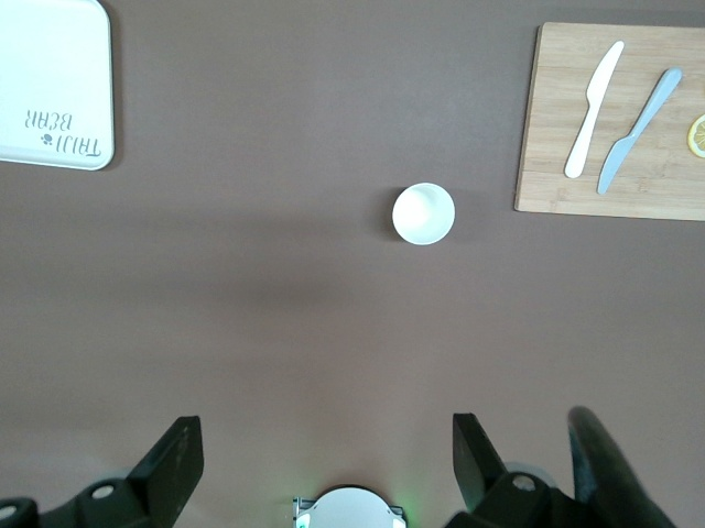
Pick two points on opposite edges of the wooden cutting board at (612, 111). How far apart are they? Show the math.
Actual size ≈ 24.2 cm
Edge pixels: (609, 216), (616, 25)
Apparent size = √((616 − 609)² + (216 − 25)²) = 191 px
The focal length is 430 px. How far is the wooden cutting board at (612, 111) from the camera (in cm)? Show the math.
Depth = focal length × actual size / apparent size = 430 × 24.2 / 191 = 54.5 cm
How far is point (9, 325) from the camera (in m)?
0.658
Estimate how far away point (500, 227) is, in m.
0.609
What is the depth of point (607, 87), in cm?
54.6
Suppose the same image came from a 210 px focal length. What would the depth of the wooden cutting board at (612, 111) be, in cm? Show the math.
Depth = focal length × actual size / apparent size = 210 × 24.2 / 191 = 26.6 cm
